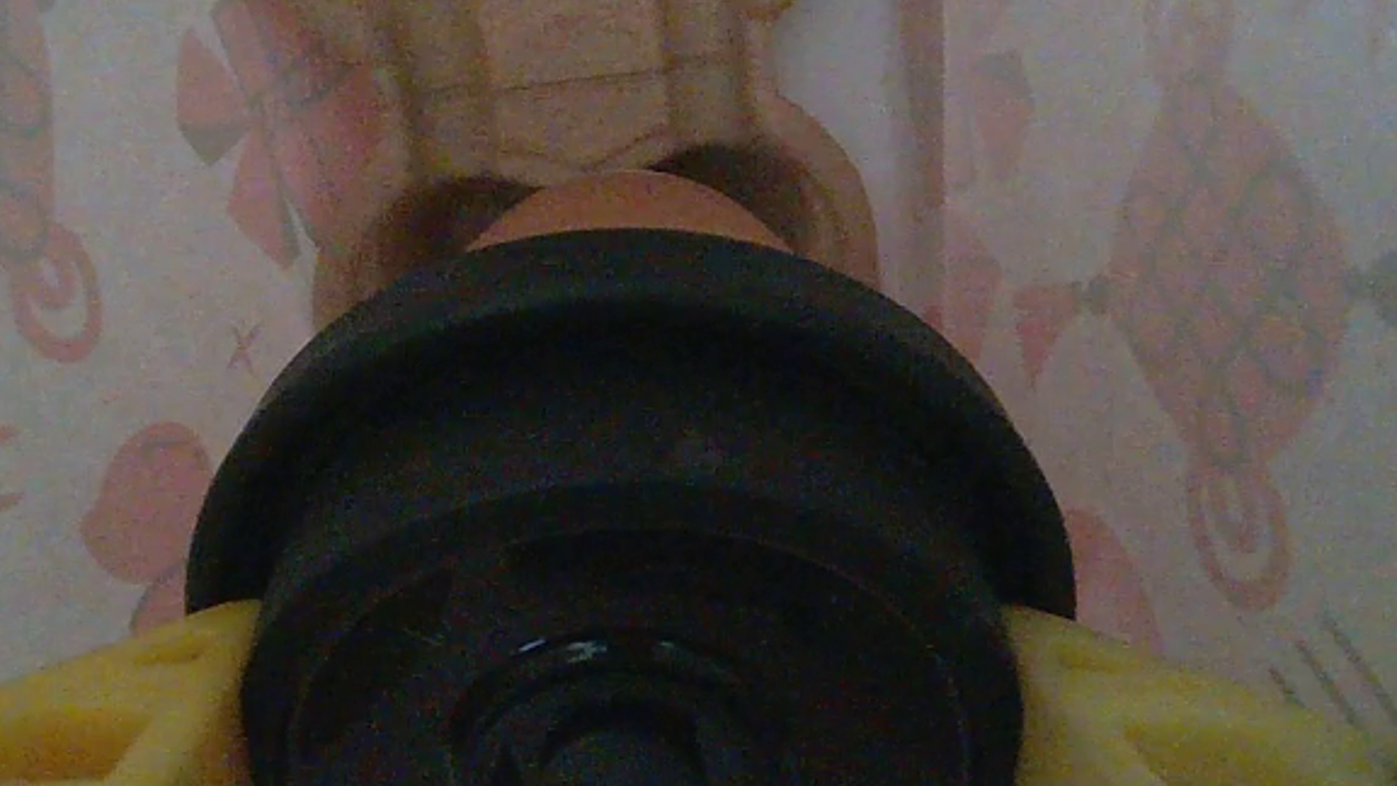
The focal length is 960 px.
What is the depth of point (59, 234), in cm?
19.1
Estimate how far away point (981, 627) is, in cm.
7.1
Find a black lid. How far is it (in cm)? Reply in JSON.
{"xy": [634, 537], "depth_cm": 6.9}
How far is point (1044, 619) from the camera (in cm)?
8.8
